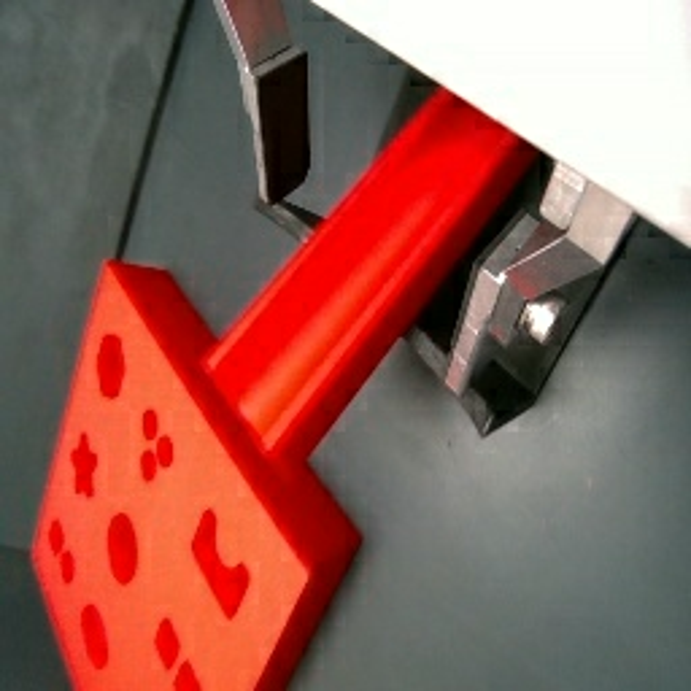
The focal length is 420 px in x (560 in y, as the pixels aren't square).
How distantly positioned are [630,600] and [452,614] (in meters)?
0.077

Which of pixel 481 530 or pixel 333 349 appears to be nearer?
pixel 333 349

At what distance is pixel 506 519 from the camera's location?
195 millimetres

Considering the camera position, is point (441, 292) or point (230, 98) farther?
point (230, 98)

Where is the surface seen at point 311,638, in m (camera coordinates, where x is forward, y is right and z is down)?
(0.259, -0.016, 0.134)

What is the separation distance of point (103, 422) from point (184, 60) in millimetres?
219

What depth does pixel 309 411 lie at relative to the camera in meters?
0.132

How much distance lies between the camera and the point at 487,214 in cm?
16.0

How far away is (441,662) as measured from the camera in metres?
0.212

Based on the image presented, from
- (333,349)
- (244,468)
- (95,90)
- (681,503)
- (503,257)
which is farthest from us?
(95,90)

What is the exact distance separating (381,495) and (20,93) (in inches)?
13.96

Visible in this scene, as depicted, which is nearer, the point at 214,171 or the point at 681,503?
the point at 681,503

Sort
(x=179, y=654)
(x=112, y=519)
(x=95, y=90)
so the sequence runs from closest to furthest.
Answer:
1. (x=179, y=654)
2. (x=112, y=519)
3. (x=95, y=90)

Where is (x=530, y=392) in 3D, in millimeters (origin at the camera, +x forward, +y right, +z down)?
(180, 83, 14)

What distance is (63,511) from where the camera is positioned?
1.111 feet

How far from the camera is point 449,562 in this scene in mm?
210

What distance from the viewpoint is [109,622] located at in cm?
29.8

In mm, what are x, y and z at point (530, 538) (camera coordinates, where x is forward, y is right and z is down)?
(189, 87, 64)

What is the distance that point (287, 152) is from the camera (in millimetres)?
137

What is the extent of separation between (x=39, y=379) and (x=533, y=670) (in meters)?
0.444

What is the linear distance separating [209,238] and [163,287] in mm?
46

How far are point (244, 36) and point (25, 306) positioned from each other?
37.1cm

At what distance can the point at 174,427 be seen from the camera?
0.255 m
